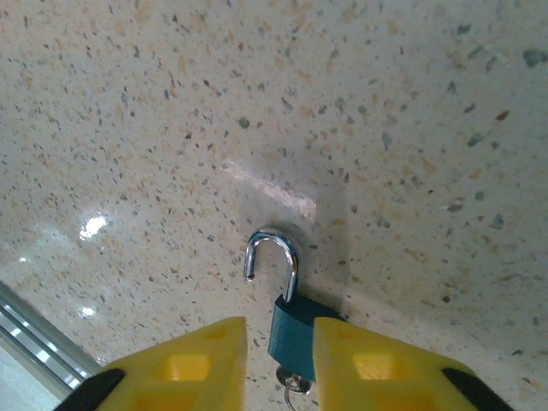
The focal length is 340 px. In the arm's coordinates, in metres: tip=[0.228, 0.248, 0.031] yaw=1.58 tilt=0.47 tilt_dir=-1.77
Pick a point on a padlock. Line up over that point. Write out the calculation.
Padlock: pixel (291, 329)
Where the gripper would land: (311, 288)
Offset right in the picture ≈ -0.003 m
Offset up in the picture ≈ -0.011 m
Picture right, in the arm's axes = (cos(yaw), sin(yaw)) = (cos(1.58), sin(1.58)) = (-0.009, 1.000)
Picture up, in the arm's axes = (-sin(yaw), cos(yaw)) = (-1.000, -0.009)
Move = offset right × picture right + offset up × picture up = -0.003 × (-0.009, 1.000) + (-0.011) × (-1.000, -0.009) = (0.011, -0.003) m
Target = tip + move = (0.228, 0.248) + (0.011, -0.003) = (0.239, 0.245) m
Length of the move = √(0.011² + (-0.003)²) = 0.011 m
Lined up already (within 0.02 m)? 0.011 < 0.02, so yes
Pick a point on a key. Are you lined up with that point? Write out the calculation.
Key: pixel (291, 382)
Where the gripper would land: (311, 288)
Offset right in the picture ≈ -0.006 m
Offset up in the picture ≈ -0.043 m
Picture right, in the arm's axes = (cos(yaw), sin(yaw)) = (cos(1.58), sin(1.58)) = (-0.009, 1.000)
Picture up, in the arm's axes = (-sin(yaw), cos(yaw)) = (-1.000, -0.009)
Move = offset right × picture right + offset up × picture up = -0.006 × (-0.009, 1.000) + (-0.043) × (-1.000, -0.009) = (0.043, -0.006) m
Target = tip + move = (0.228, 0.248) + (0.043, -0.006) = (0.271, 0.242) m
Length of the move = √(0.043² + (-0.006)²) = 0.043 m
Lined up (within 0.02 m)? 0.043 ≥ 0.02, so no
